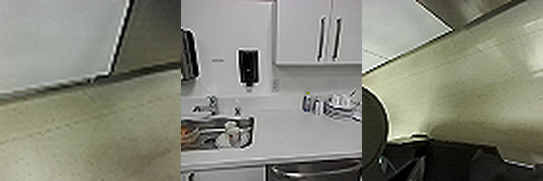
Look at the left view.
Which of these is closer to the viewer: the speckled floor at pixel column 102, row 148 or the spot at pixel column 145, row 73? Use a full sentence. From the camera's viewpoint, the closer of the speckled floor at pixel column 102, row 148 and the spot at pixel column 145, row 73 is the speckled floor at pixel column 102, row 148.
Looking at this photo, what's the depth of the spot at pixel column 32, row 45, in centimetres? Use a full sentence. In this image, the depth of the spot at pixel column 32, row 45 is roughly 64.7cm.
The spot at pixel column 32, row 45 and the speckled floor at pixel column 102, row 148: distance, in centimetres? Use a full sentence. Going straight from the spot at pixel column 32, row 45 to the speckled floor at pixel column 102, row 148 covers 37.3cm.
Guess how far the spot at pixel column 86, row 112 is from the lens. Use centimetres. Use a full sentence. The distance between the lens and the spot at pixel column 86, row 112 is 84.2cm.
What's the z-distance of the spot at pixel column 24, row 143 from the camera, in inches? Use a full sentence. The estimated depth of the spot at pixel column 24, row 143 from the camera is 28.3in.
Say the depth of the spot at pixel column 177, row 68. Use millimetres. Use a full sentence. From where the picture was taken, the spot at pixel column 177, row 68 is about 1175mm away.
